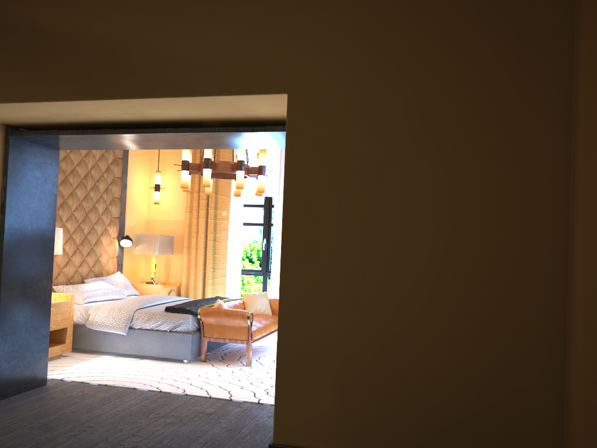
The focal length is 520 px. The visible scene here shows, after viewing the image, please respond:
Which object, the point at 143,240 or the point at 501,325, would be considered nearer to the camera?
the point at 501,325

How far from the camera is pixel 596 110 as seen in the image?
2269 millimetres

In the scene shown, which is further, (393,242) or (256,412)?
(256,412)

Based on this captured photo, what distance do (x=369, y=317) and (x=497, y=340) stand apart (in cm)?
67

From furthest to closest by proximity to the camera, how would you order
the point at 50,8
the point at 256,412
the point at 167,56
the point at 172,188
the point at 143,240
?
the point at 172,188 → the point at 143,240 → the point at 256,412 → the point at 50,8 → the point at 167,56

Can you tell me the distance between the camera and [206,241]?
319 inches

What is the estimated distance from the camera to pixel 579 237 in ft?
8.05

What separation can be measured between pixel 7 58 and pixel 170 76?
123cm

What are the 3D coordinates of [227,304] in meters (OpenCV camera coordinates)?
(-0.88, 0.86, 6.38)

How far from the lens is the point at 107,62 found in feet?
10.8

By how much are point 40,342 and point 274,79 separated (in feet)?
10.5

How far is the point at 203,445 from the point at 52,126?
271 centimetres

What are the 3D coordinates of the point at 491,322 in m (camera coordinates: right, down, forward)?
(1.00, 0.45, 2.68)

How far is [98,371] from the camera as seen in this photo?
16.9 ft

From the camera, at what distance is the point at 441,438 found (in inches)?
107

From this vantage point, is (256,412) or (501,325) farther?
(256,412)

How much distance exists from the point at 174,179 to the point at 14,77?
4.98 m

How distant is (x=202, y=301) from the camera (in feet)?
21.0

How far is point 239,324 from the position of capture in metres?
5.63

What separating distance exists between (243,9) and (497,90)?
1531 millimetres

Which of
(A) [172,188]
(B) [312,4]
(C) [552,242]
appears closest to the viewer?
(C) [552,242]

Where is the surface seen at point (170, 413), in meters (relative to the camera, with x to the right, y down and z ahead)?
(-0.99, 1.38, 3.99)

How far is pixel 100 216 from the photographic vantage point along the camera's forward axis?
722 centimetres
